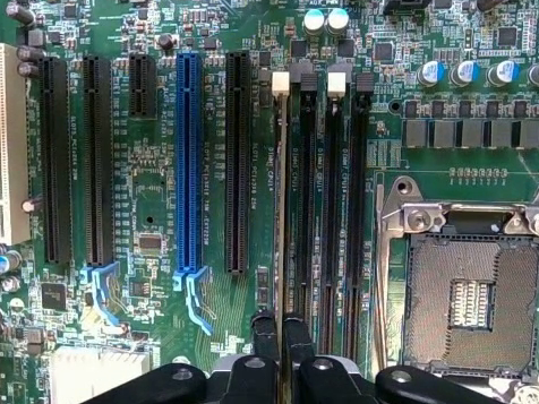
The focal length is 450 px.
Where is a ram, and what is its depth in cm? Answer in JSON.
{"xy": [282, 202], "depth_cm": 18.3}
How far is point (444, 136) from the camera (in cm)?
17.1
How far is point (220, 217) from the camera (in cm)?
19.2
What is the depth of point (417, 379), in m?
0.099
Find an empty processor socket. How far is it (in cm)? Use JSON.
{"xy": [470, 297], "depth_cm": 17.9}
